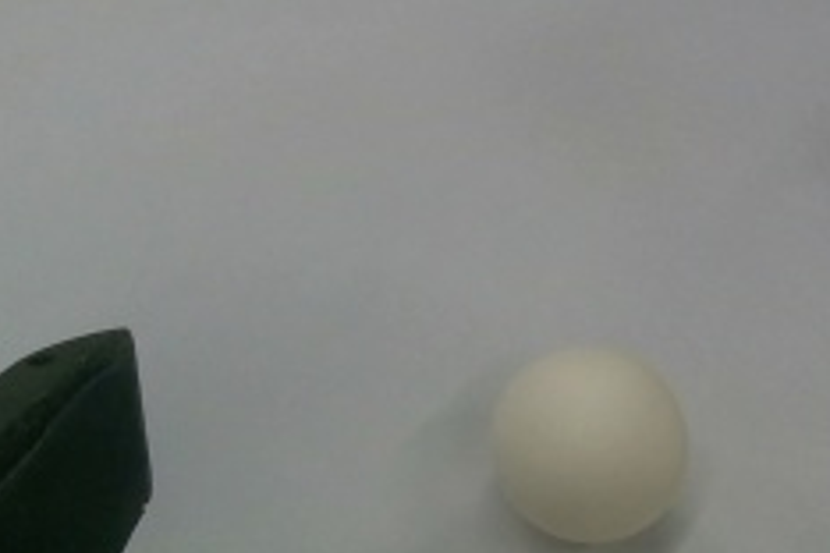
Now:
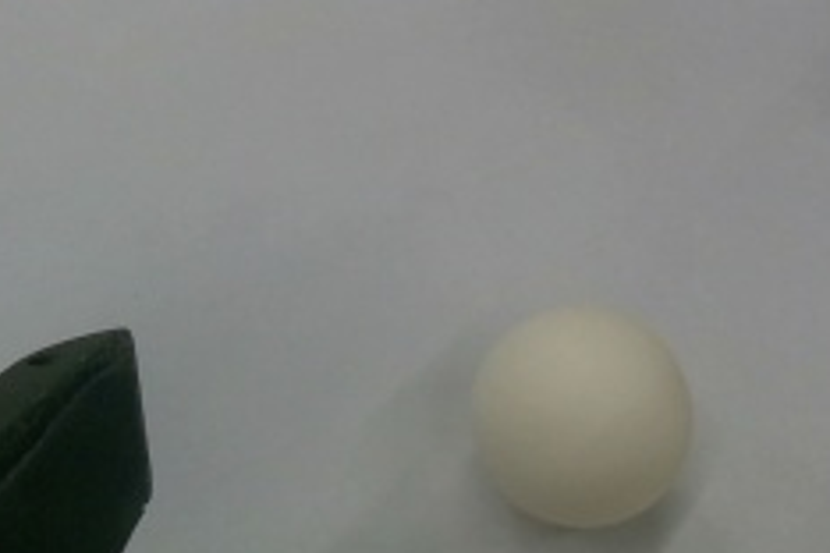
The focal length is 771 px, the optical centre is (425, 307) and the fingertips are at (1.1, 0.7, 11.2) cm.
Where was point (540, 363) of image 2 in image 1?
[553, 396]
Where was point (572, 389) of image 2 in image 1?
[581, 416]
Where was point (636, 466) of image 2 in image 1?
[642, 485]
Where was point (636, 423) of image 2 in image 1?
[641, 447]
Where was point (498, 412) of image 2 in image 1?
[515, 438]
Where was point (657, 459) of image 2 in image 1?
[661, 479]
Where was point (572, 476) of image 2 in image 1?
[583, 493]
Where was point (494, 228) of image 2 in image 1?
[506, 279]
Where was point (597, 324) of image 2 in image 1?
[603, 360]
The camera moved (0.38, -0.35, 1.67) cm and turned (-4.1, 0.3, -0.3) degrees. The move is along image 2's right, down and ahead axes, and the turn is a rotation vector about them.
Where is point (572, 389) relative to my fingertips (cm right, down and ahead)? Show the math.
In image 1: (581, 416)
Lens distortion: small
With the camera's turn undone = (581, 416) rotated by (4.1, -0.3, 0.3) degrees = (575, 361)
Shift in y = 361 − 389 = -28 px
Pixels from centre = 361 − 307 = 54 px
Depth = (focal length × move down − pixels from centre × move ahead) / shift = (771 × (-0.35) − 54 × 1.67) / (-28) = (-269.85 − 90.18) / (-28) = -360.03 / (-28) = 12.9 cm
Right of the camera = (x − centre x) × depth / focal length = (572 − 425) × 12.9 / 771 = 2.5 cm
Down from the camera = (y − centre y) × depth / focal length = (389 − 307) × 12.9 / 771 = 1.4 cm
Offset = (right, down, depth) − fingertips = (2.5, 1.4, 12.9) − (1.1, 0.7, 11.2) = (1.4, 0.7, 1.7) cm
Between the fingers? maybe
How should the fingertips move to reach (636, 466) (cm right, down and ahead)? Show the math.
In image 1: (642, 485)
Lens distortion: small
With the camera's turn undone = (642, 485) rotated by (4.1, -0.3, 0.3) degrees = (634, 429)
Shift in y = 429 − 466 = -37 px
Pixels from centre = 429 − 307 = 122 px
Depth = (focal length × move down − pixels from centre × move ahead) / shift = (771 × (-0.35) − 122 × 1.67) / (-37) = (-269.85 − 203.74) / (-37) = -473.59 / (-37) = 12.8 cm
Right of the camera = (x − centre x) × depth / focal length = (636 − 425) × 12.8 / 771 = 3.5 cm
Down from the camera = (y − centre y) × depth / focal length = (466 − 307) × 12.8 / 771 = 2.6 cm
Offset = (right, down, depth) − fingertips = (3.5, 2.6, 12.8) − (1.1, 0.7, 11.2) = (2.4, 1.9, 1.6) cm
Between the fingers? no
